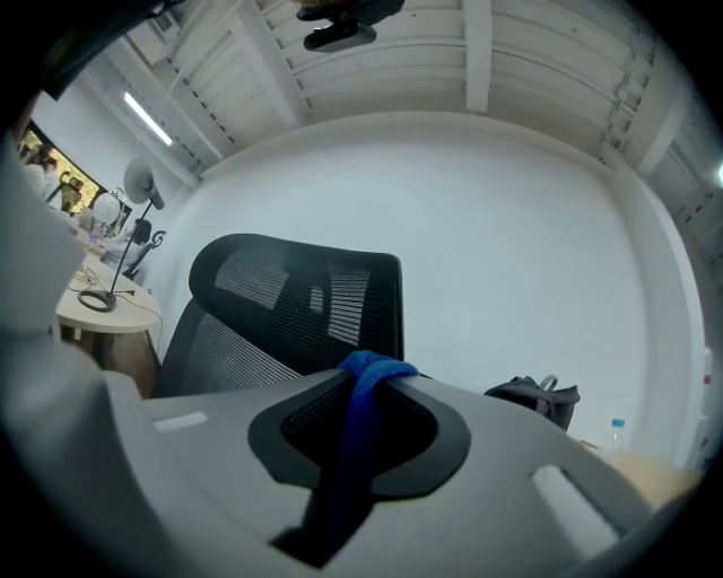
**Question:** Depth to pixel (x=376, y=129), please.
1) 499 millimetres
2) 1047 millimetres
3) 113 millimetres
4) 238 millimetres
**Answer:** 2)

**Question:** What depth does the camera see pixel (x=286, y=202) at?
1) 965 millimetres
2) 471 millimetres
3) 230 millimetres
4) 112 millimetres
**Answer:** 1)

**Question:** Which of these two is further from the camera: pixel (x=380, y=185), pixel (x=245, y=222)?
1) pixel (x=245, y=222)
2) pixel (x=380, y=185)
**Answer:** 1)

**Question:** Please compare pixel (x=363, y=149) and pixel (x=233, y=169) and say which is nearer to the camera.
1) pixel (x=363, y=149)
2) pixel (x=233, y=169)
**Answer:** 1)

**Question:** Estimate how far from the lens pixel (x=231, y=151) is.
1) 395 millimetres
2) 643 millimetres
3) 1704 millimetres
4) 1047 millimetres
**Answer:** 3)

